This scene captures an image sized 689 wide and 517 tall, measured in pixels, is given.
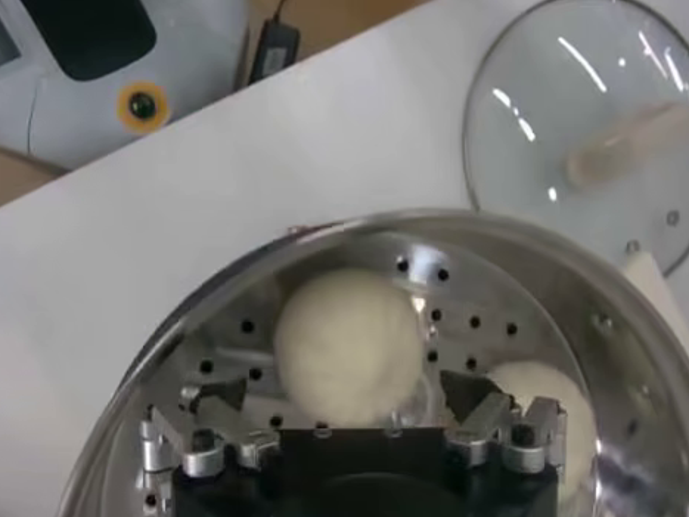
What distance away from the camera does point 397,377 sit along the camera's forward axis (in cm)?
21.7

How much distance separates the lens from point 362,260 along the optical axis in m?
0.26

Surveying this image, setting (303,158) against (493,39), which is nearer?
(303,158)

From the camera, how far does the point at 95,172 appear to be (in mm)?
365

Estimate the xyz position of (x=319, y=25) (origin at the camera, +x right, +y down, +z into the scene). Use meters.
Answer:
(-0.059, -0.530, 1.123)

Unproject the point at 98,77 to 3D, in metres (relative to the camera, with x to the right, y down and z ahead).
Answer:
(-0.436, -0.318, 0.847)

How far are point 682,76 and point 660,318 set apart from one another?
411 millimetres

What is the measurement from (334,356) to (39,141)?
87.6cm

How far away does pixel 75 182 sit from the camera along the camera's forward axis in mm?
361

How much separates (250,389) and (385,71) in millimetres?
307

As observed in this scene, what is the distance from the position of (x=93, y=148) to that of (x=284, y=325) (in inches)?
31.15

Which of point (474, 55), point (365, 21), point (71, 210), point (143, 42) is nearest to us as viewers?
point (71, 210)

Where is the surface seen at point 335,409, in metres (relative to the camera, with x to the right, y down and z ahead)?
(-0.004, 0.067, 0.214)

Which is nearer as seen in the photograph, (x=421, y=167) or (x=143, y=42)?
(x=421, y=167)

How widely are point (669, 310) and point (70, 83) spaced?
935 millimetres

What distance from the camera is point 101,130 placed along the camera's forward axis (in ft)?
2.81

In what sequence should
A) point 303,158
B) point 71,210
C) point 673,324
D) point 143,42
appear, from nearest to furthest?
1. point 673,324
2. point 71,210
3. point 303,158
4. point 143,42

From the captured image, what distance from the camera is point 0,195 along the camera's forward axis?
1.05m

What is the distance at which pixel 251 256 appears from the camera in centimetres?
18.1

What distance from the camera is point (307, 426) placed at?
0.836 feet

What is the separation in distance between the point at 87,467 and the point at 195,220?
229mm

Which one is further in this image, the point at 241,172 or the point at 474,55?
the point at 474,55

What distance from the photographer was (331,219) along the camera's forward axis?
1.360 feet
